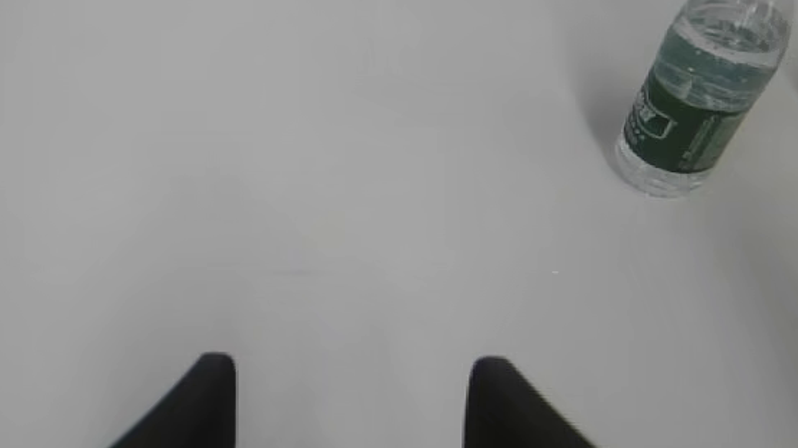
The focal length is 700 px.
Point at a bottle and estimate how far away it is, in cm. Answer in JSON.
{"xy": [706, 69], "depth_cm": 37.8}
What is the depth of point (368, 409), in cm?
36.2
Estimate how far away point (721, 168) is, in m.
0.473
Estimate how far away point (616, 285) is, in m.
0.412
